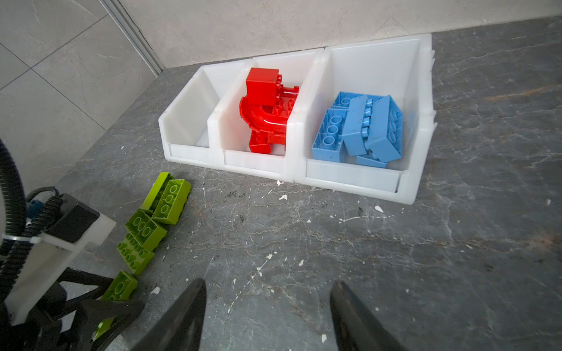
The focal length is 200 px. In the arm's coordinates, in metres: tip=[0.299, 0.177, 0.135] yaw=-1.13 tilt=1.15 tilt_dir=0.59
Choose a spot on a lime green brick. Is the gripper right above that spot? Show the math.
Lime green brick: at (137, 256)
Going straight down, the gripper lands at: (307, 312)
Gap right in the image ~ -0.230 m
Gap up in the image ~ 0.068 m
Image right, in the arm's axes = (cos(yaw), sin(yaw)) = (cos(-1.13), sin(-1.13)) = (0.427, -0.904)
Image up, in the arm's axes = (-sin(yaw), cos(yaw)) = (0.904, 0.427)
Move = gap right * image right + gap up * image up = -0.230 * (0.427, -0.904) + 0.068 * (0.904, 0.427) = (-0.037, 0.237) m
New position = tip + move = (0.299, 0.177) + (-0.037, 0.237) = (0.262, 0.414) m
Distance to move = sqrt((-0.037)**2 + 0.237**2) = 0.240 m
Lined up (within 0.02 m)? 0.240 >= 0.02, so no
